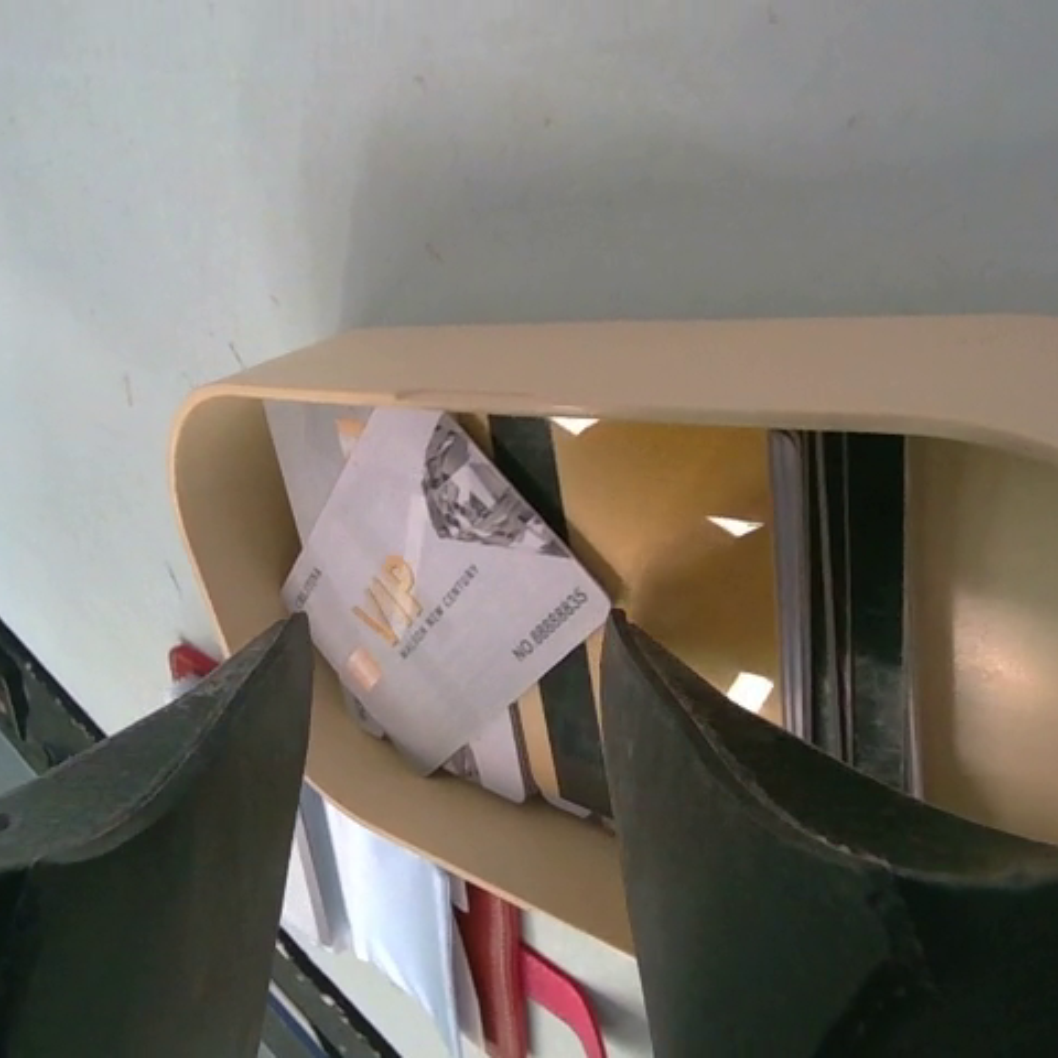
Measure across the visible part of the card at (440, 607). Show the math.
True span ≈ 5.4 cm
Edges: (333, 487), (520, 696)
Apparent span = √((520 - 333)² + (696 - 487)²) = 280 px
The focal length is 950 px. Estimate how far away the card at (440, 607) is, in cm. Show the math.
Depth = focal length × true span / apparent span = 950 × 5.4 / 280 = 18.3 cm
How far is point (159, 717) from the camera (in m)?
0.102
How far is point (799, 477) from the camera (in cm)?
12.3
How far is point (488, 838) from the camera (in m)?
0.191
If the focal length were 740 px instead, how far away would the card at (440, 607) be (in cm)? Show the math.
Depth = focal length × true span / apparent span = 740 × 5.4 / 280 = 14.3 cm
